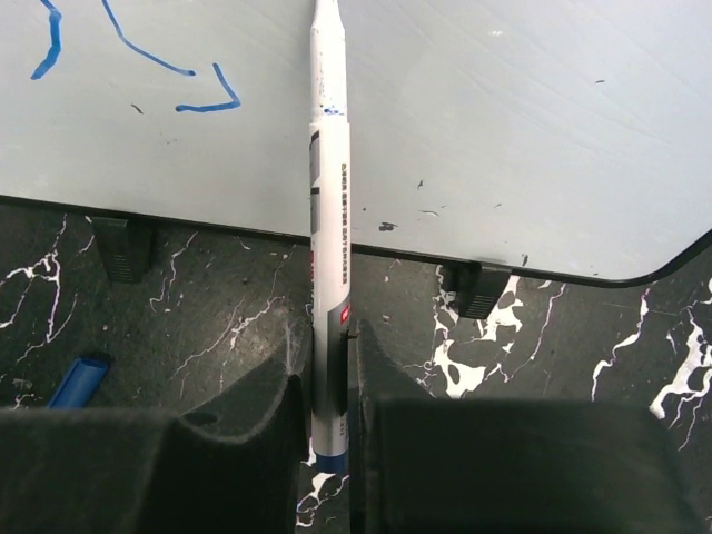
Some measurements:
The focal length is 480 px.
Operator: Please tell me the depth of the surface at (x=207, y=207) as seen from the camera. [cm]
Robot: 18.4 cm.
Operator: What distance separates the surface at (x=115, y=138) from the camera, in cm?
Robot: 15.6 cm.
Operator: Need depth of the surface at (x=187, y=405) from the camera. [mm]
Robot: 224 mm.
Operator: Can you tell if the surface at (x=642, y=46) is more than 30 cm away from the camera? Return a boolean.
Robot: False
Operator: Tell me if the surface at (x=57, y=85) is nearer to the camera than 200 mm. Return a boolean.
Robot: True
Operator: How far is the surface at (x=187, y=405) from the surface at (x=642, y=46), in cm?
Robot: 21.8 cm.
